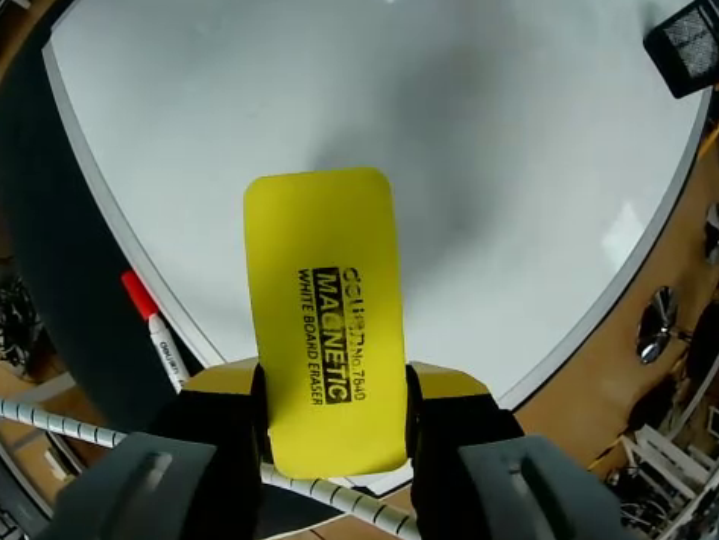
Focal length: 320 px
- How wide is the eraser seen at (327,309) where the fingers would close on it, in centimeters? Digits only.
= 4.7
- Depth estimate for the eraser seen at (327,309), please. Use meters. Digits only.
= 0.097
